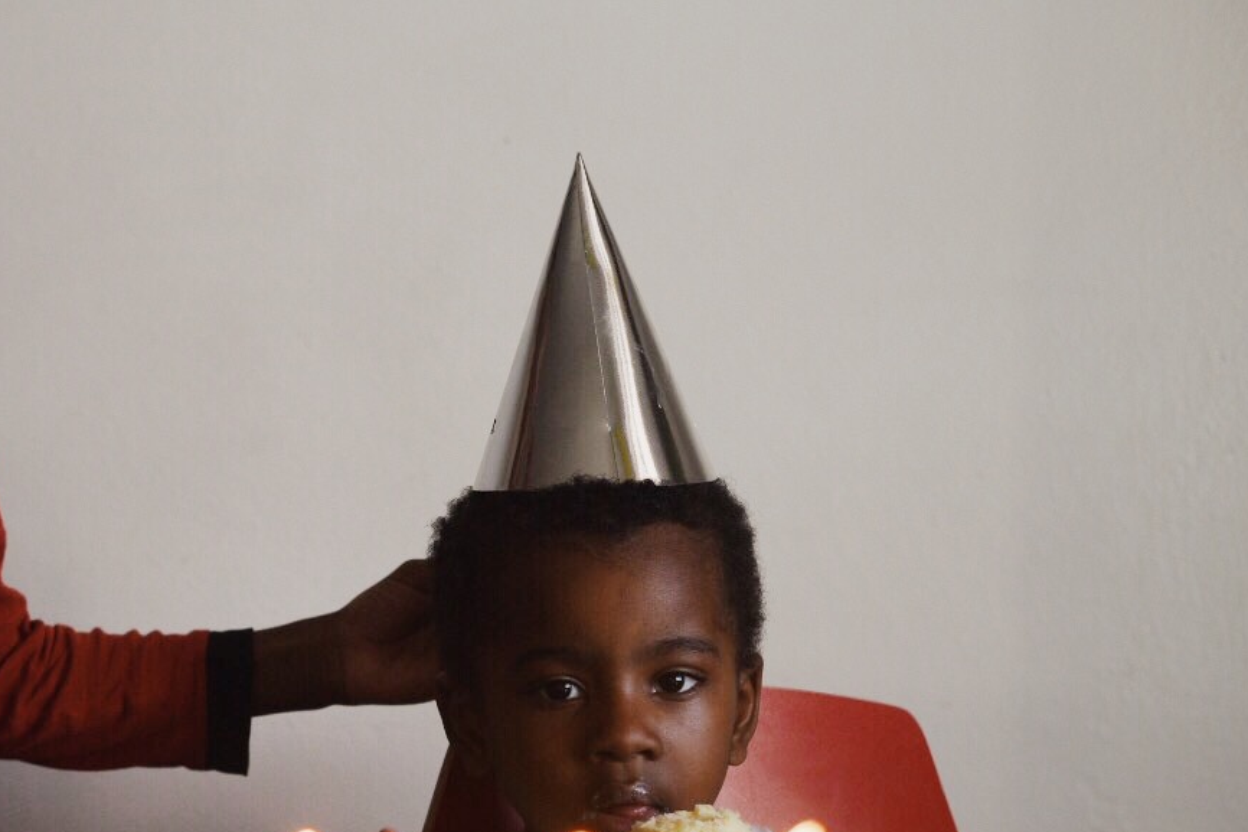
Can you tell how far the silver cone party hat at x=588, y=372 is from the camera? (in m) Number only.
1.43

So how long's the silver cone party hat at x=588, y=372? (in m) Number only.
0.15

